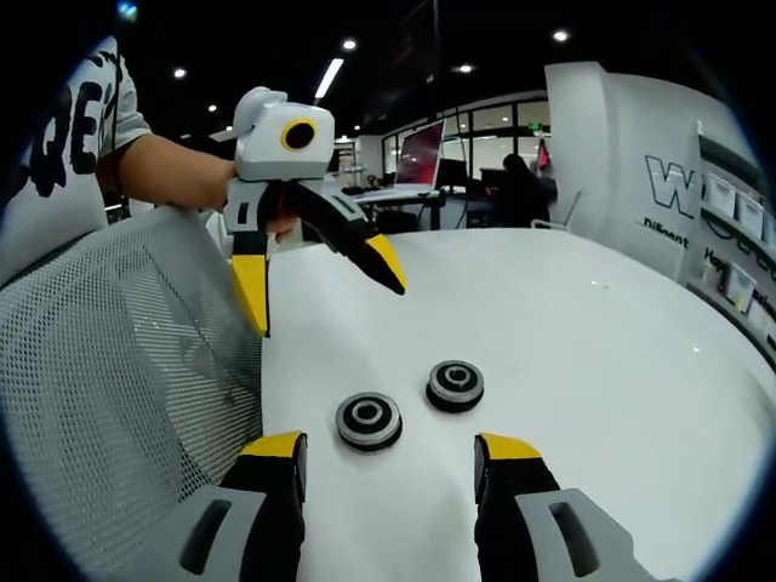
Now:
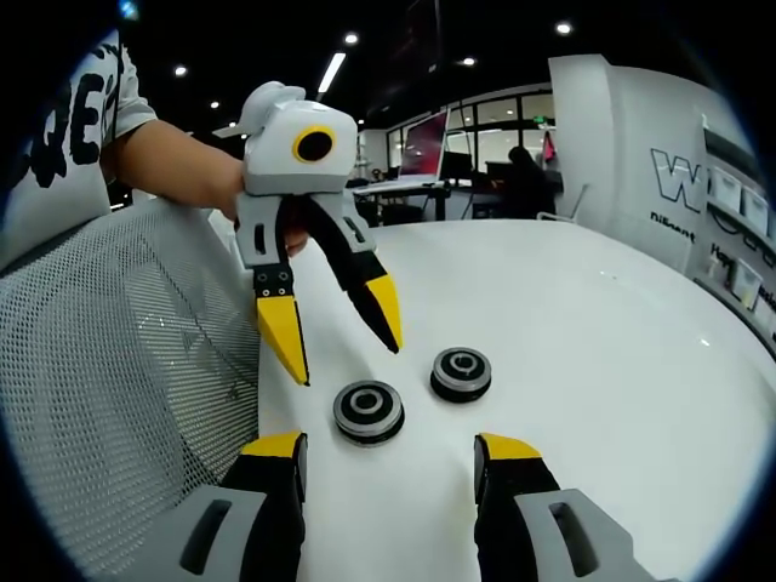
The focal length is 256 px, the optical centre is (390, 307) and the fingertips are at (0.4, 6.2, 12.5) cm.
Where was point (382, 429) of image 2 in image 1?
[382, 438]
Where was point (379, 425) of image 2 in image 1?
[379, 434]
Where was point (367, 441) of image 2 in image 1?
[368, 450]
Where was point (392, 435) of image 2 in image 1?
[391, 444]
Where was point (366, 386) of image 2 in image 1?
[367, 397]
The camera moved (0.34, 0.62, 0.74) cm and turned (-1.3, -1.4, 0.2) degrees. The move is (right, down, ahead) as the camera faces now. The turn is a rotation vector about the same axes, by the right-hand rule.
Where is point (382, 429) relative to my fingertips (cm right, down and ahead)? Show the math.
Match in image 1: (382, 438)
Lens distortion: small
With the camera's turn undone = (382, 438) rotated by (1.3, 1.4, -0.2) degrees = (389, 431)
Parallax in x = 389 - 382 = 7 px, too small to triangulate
Estimated depth ~ 13.1 cm
Right of the camera ~ -0.5 cm
Down from the camera ~ 6.8 cm
From the fingertips = (right, down, depth) - fingertips = (-0.5, 6.8, 13.1) - (0.4, 6.2, 12.5) = (-0.9, 0.6, 0.6) cm
Is that point where the fingertips would close? maybe
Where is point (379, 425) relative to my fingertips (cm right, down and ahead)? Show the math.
Match in image 1: (379, 434)
Lens distortion: small
With the camera's turn undone = (379, 434) rotated by (1.3, 1.4, -0.2) degrees = (386, 427)
Parallax in x = 386 - 379 = 7 px, too small to triangulate
Estimated depth ~ 13.2 cm
Right of the camera ~ -0.6 cm
Down from the camera ~ 6.5 cm
From the fingertips = (right, down, depth) - fingertips = (-0.6, 6.5, 13.2) - (0.4, 6.2, 12.5) = (-1.0, 0.3, 0.7) cm
Is that point where the fingertips would close? maybe
